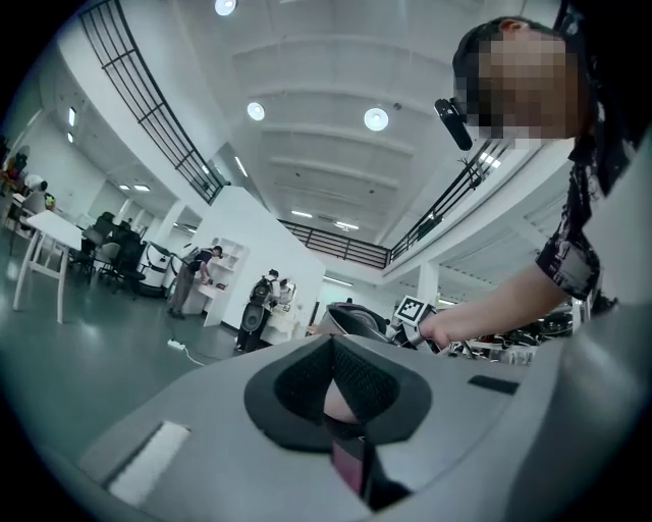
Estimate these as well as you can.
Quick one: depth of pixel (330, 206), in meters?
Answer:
approx. 7.633 m
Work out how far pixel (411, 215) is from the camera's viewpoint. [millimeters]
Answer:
approx. 6186 mm
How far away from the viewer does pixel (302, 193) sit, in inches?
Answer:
approx. 287.9 in
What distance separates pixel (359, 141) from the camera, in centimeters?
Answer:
approx. 430.5 cm
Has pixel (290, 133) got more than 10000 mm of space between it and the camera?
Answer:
nope
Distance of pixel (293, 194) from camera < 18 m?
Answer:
yep
